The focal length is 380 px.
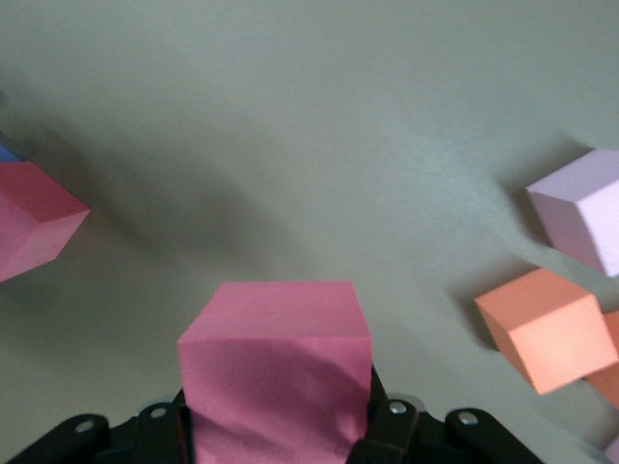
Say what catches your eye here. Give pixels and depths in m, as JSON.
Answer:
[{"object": "pink-red block", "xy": [276, 371], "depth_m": 0.112}]

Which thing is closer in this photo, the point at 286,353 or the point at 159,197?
the point at 286,353

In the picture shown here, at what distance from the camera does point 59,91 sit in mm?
285

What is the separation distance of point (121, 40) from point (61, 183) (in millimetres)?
123

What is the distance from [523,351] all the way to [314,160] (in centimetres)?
20.6

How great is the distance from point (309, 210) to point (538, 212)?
18.2 centimetres

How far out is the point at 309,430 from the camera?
116mm

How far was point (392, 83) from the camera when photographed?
278 millimetres

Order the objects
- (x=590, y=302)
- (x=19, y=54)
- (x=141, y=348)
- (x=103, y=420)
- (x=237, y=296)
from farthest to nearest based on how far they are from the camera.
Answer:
(x=141, y=348), (x=19, y=54), (x=590, y=302), (x=237, y=296), (x=103, y=420)

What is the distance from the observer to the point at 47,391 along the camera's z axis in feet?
1.140

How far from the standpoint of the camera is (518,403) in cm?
33.9

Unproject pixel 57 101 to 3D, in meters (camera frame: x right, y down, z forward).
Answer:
(-0.197, -0.103, 0.286)

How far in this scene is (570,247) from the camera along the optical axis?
27.7 centimetres

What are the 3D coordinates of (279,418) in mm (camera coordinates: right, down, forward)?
(-10, 57, 115)

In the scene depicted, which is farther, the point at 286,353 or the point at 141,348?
the point at 141,348

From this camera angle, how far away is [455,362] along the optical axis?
331mm

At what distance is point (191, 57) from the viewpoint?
10.89 inches

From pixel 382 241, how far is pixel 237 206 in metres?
0.121
